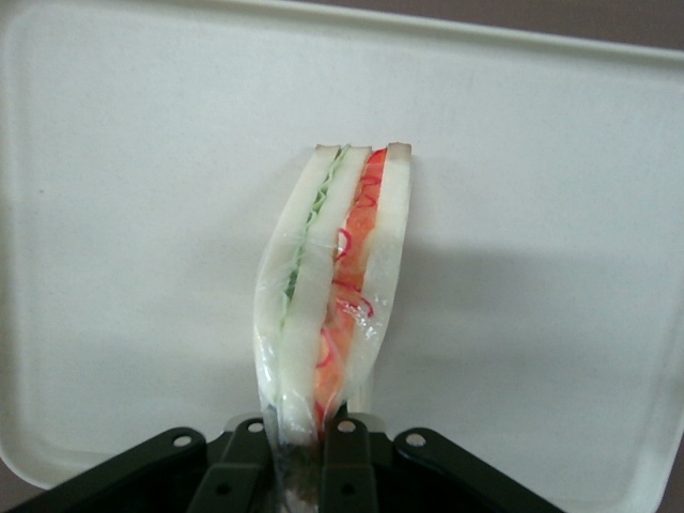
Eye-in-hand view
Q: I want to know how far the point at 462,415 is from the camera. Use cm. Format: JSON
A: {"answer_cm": 24.0}
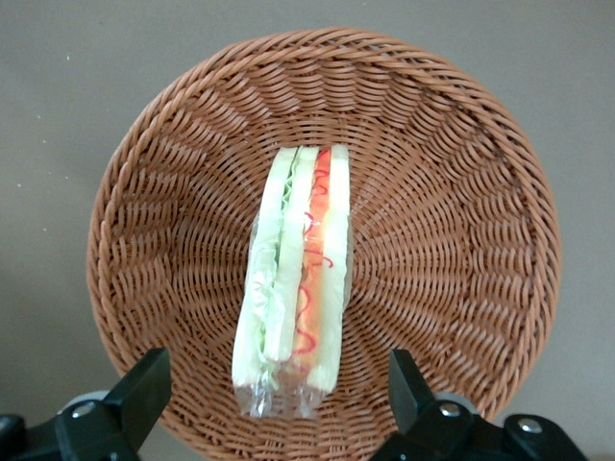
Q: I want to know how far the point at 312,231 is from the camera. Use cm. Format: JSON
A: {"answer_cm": 18.8}
